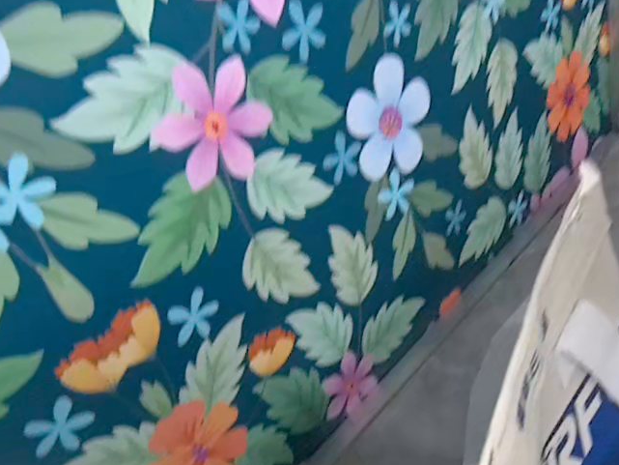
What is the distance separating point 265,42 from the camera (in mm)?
453

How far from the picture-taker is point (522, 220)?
0.68 meters

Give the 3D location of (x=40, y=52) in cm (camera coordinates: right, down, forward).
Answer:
(-12.1, -7.9, 38.8)

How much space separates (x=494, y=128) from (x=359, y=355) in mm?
237

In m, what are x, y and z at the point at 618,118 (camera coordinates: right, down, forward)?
(0.373, -0.137, 0.747)

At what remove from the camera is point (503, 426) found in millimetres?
202

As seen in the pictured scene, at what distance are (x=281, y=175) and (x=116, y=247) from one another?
114 millimetres

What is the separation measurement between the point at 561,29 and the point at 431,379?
35.6 cm

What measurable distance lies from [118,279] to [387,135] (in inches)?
8.64

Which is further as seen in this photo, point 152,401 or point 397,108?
point 397,108

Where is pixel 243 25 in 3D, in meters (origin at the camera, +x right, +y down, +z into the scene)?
(-0.033, -0.115, 0.443)

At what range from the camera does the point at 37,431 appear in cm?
43.4

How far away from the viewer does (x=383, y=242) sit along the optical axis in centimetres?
56.0

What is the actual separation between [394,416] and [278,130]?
240 mm

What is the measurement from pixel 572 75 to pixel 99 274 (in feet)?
1.61

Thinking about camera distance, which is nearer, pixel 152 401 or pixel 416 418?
pixel 152 401

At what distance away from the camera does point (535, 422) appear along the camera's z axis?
0.23 meters

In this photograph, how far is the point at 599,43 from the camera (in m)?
0.69

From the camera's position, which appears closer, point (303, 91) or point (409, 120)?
point (303, 91)

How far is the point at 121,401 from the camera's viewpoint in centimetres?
46.0

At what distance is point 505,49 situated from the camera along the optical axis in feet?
1.94
